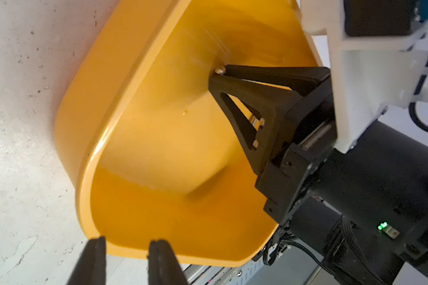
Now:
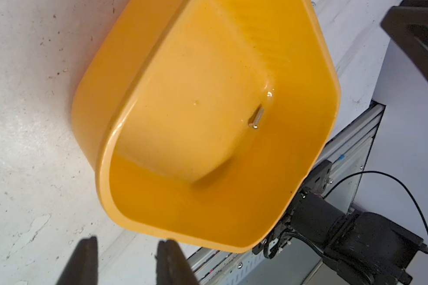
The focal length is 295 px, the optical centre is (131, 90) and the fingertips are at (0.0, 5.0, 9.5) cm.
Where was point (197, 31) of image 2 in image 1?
[182, 42]
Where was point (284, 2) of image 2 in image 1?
[273, 10]
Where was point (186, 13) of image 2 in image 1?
[165, 29]
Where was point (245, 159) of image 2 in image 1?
[239, 167]
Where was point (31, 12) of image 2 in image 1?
[7, 30]
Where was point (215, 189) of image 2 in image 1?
[209, 200]
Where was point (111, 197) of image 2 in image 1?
[92, 221]
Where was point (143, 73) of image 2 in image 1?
[121, 94]
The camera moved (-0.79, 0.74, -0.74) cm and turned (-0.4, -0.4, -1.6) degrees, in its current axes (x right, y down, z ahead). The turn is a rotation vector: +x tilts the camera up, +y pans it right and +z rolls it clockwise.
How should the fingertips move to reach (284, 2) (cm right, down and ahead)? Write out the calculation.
In image 1: (273, 10)
Lens distortion: small, but non-square pixels can throw off triangulation
Depth: about 18.8 cm
Right of the camera: about 9.8 cm
Down from the camera: about -5.2 cm
Offset = (right, down, depth) - fingertips = (9.8, -5.2, 18.8) - (0.0, 5.0, 9.5) = (9.8, -10.2, 9.3) cm
Between the fingers? no
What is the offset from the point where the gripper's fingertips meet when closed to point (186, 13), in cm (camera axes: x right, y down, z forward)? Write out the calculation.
In image 1: (165, 29)
Lens distortion: small
With the camera's turn undone = (165, 29) rotated by (0.4, 0.4, 1.6) degrees = (169, 28)
Shift in x = 169 - 186 = -17 px
Pixels from centre = 169 - 131 = 38 px
Depth = (focal length * move right - pixels from centre * move ahead) / shift = (295 * (-0.79) - 38 * (-0.74)) / (-17) = (-233.05 - (-28.12)) / (-17) = -204.93 / (-17) = 12.1 cm
Right of the camera: about 2.2 cm
Down from the camera: about -3.0 cm
Offset = (right, down, depth) - fingertips = (2.2, -3.0, 12.1) - (0.0, 5.0, 9.5) = (2.2, -8.0, 2.6) cm
Between the fingers? no
